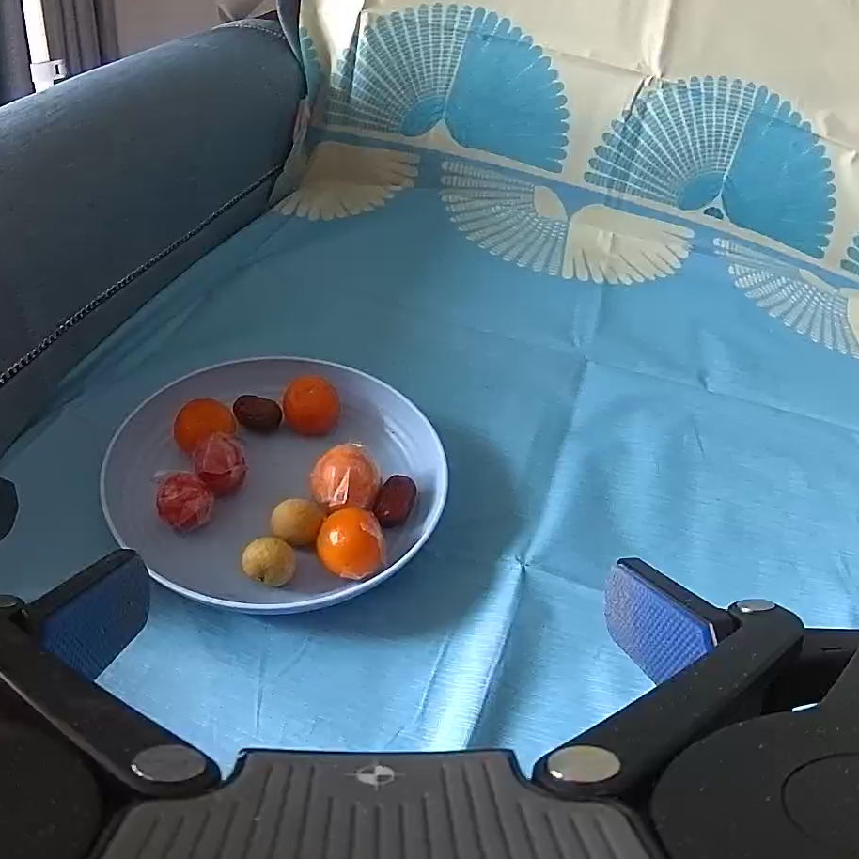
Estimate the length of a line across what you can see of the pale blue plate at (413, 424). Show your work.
Actual span ≈ 19.8 cm
Opposite edges: (101, 503), (447, 470)
Apparent span = √((447 - 101)² + (503 - 470)²) = 348 px
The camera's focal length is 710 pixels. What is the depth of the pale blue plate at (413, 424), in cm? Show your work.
Depth = focal length × actual span / apparent span = 710 × 19.8 / 348 = 40.4 cm
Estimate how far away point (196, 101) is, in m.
0.59
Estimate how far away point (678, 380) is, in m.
0.51
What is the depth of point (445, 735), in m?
0.30
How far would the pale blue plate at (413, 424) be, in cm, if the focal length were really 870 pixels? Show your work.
Depth = focal length × actual span / apparent span = 870 × 19.8 / 348 = 49.5 cm
